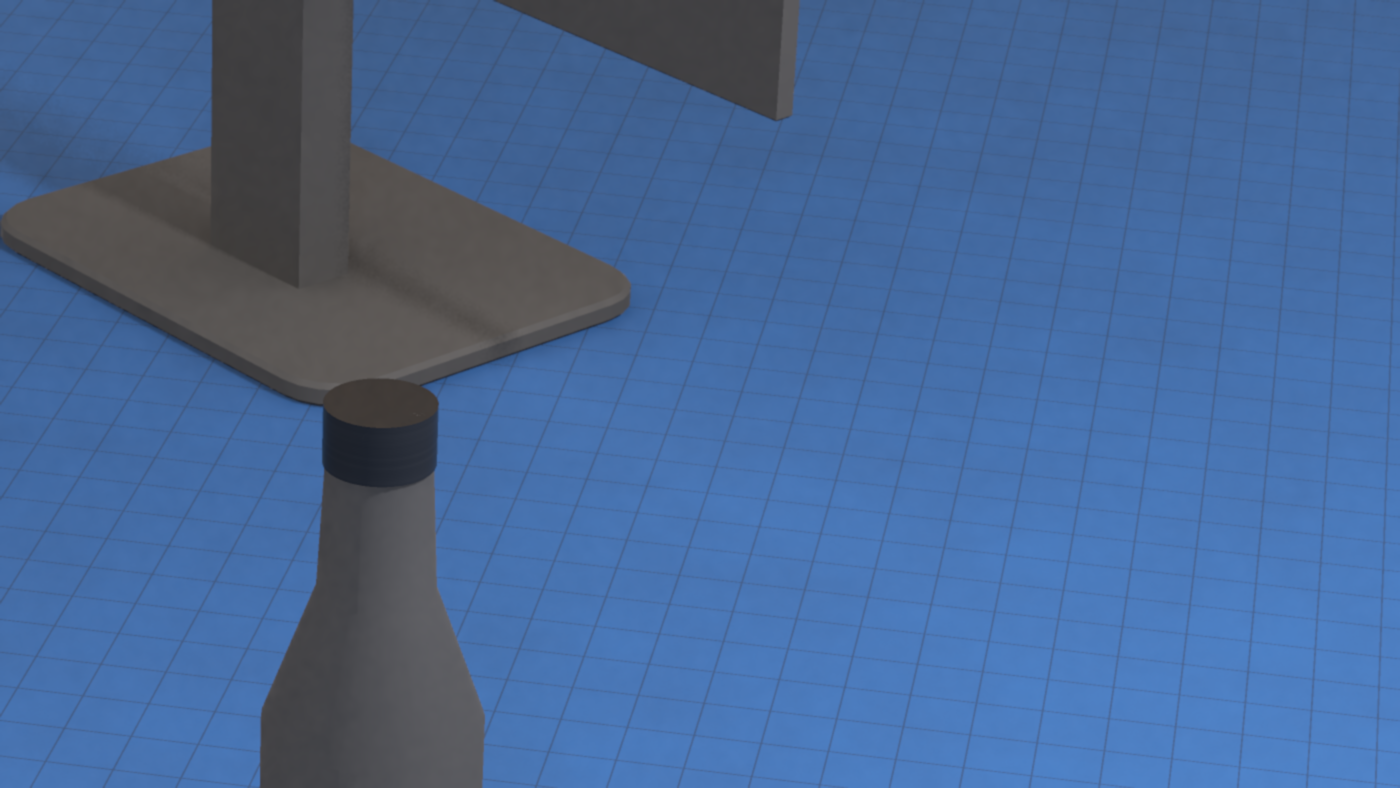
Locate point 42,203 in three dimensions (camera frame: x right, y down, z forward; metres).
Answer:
(-0.266, -0.077, 1.856)

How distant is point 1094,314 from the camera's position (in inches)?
72.26

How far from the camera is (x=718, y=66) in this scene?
162.2cm

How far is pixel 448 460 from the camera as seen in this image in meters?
1.685

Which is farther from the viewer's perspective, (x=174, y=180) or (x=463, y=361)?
(x=174, y=180)

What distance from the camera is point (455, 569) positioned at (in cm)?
160.7

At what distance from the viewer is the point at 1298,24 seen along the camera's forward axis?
215.1 cm

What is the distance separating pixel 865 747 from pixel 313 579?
214 mm

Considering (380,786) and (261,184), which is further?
(261,184)

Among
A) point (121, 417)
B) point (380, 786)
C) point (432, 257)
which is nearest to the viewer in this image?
point (380, 786)

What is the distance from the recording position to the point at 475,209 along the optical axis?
6.148 feet

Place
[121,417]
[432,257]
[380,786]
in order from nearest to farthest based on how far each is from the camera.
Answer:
[380,786] → [121,417] → [432,257]

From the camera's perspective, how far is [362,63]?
204.3 centimetres

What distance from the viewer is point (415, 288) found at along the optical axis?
1799 millimetres

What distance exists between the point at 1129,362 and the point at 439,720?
640 mm

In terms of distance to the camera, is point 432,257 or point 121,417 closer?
point 121,417

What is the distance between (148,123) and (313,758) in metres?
0.801

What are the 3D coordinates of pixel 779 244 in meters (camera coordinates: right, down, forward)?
(0.033, -0.061, 1.883)

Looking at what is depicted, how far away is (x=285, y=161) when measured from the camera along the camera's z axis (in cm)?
177.7

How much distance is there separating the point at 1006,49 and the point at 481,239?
35.5cm

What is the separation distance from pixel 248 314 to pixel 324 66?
0.100 metres

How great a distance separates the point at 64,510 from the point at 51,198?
26.1cm

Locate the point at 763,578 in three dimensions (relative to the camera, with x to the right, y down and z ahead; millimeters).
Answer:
(22, 65, 1613)
